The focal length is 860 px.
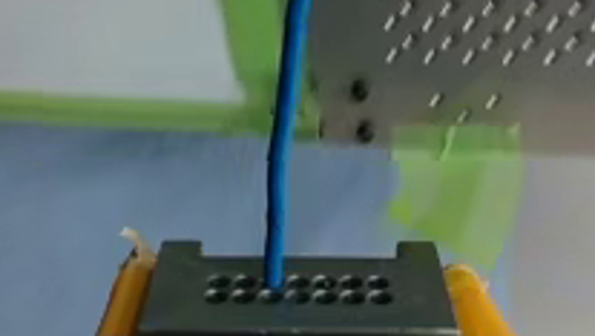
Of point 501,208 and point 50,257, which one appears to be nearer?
point 501,208

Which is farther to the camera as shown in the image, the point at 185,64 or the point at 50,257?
the point at 50,257

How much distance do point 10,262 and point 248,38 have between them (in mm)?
319

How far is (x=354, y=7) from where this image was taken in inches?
17.16

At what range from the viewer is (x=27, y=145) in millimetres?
593

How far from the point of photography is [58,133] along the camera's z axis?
0.59 m

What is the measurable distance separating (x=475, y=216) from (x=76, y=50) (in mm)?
247

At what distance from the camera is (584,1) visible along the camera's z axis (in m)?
0.42

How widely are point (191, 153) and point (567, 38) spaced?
0.961 ft

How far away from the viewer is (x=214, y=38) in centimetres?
46.3

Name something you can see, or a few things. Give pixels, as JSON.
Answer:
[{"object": "connector", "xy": [294, 311]}]

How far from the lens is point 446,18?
17.11 inches

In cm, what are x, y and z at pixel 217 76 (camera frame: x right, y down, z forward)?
(-4.5, -5.1, 48.1)

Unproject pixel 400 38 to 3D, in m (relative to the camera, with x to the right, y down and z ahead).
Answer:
(0.054, -0.067, 0.447)

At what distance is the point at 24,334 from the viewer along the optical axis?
68.7 centimetres

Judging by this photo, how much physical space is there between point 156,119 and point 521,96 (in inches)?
8.37

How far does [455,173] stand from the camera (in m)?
0.49
